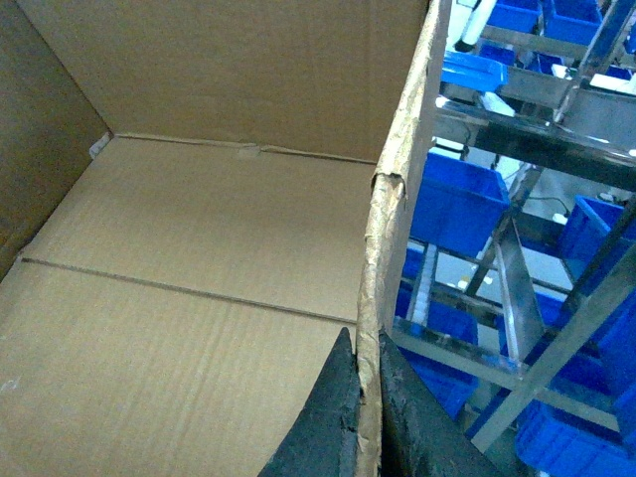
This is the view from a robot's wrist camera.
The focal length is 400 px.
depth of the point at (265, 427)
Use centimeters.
23.9 centimeters.
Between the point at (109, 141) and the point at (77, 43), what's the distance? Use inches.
4.0 inches.
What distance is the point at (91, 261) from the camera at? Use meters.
0.309 meters.
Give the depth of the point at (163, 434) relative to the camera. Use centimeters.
24.1 centimeters.
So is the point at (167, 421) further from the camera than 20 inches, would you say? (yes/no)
No.
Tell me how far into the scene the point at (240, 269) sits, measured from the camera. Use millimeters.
294 millimeters.
